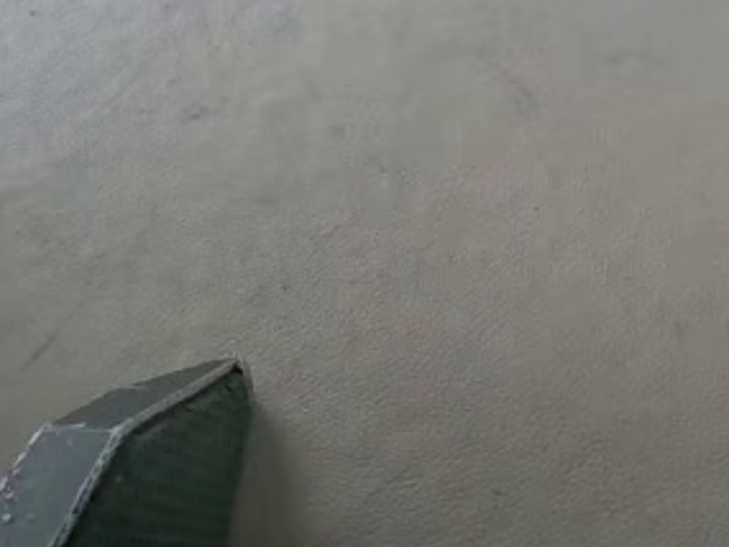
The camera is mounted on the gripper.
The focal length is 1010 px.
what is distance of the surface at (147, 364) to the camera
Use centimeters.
10.8 cm.
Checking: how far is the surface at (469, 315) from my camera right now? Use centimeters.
11.0 cm.
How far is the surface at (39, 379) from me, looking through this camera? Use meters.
0.108 m.
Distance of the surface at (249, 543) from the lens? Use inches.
3.8 in.
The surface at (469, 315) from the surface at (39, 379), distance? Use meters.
0.045 m.
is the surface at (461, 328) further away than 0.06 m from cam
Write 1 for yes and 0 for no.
1
